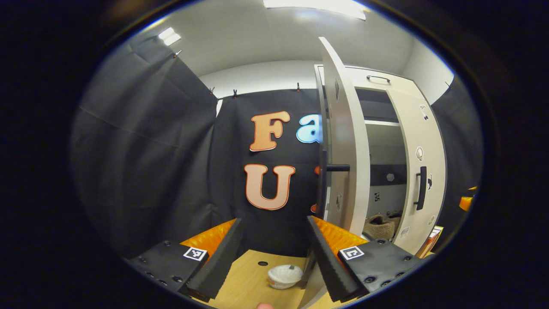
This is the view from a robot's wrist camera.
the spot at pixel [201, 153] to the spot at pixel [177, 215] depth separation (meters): 0.284
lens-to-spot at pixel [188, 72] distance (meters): 0.645
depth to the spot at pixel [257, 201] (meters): 0.857
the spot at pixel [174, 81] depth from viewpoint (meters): 0.550
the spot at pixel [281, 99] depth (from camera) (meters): 1.011
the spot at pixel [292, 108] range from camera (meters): 0.961
